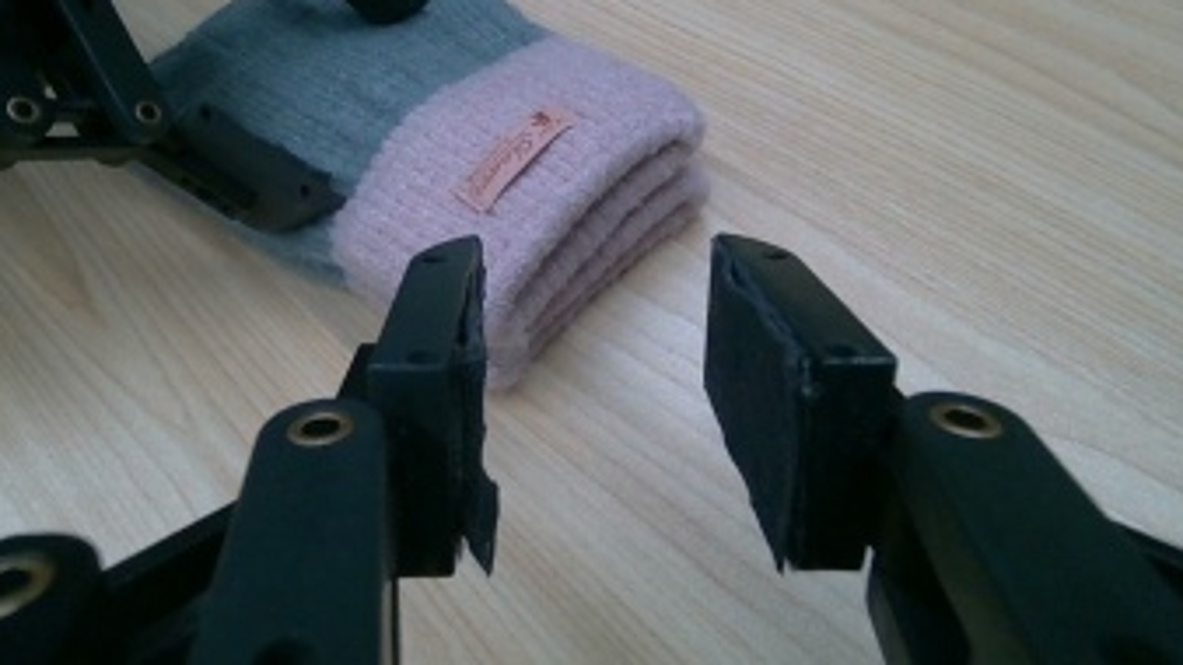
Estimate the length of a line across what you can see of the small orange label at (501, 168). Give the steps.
Real size ≈ 3.0 cm
Endpoints: (470, 202), (559, 109)
Size in the image = sqrt((559 - 470)^2 + (202 - 109)^2) = 129 px
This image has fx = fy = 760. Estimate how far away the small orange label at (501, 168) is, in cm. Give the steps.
Distance = focal length * real size / size in the image = 760 * 3.0 / 129 = 17.7 cm
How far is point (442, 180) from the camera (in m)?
0.17
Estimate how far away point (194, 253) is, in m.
0.21
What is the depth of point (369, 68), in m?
0.22
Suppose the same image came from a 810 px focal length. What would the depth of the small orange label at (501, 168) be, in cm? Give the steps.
Distance = focal length * real size / size in the image = 810 * 3.0 / 129 = 18.8 cm
